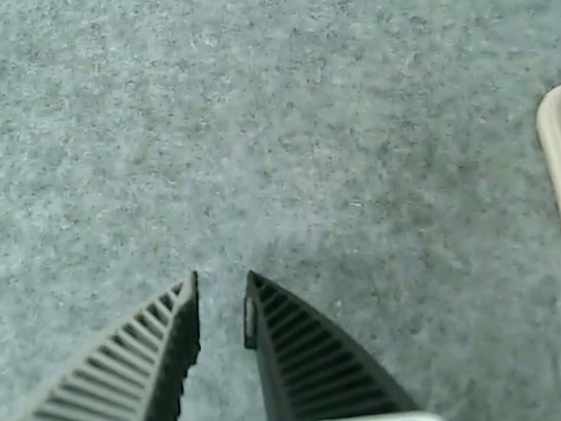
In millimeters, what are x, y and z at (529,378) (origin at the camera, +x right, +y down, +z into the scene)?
(73, 50, 156)

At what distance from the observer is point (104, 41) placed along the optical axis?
0.625 ft

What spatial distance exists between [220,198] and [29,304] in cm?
7.0

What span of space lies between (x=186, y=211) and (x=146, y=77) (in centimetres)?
5.5

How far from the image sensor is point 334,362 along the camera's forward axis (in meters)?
0.09

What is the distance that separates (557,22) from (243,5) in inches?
4.58

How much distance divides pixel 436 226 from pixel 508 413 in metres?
0.06

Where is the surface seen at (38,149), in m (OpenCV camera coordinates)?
(-0.086, -0.022, 0.178)

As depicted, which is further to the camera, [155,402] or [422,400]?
[422,400]

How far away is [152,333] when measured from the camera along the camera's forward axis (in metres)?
0.10

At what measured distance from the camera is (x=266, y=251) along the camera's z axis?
0.17m

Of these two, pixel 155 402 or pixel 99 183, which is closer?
pixel 155 402

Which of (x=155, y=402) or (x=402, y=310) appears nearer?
(x=155, y=402)

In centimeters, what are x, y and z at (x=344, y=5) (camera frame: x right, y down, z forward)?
(2.4, -7.8, 19.4)

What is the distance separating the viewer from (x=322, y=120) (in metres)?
0.18

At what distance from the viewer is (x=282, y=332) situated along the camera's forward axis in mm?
104

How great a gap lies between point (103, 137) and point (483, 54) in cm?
14.0

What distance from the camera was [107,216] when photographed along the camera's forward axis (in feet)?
0.56

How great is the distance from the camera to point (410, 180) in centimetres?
17.3

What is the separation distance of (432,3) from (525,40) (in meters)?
0.04

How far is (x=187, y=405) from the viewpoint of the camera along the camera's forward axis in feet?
0.50
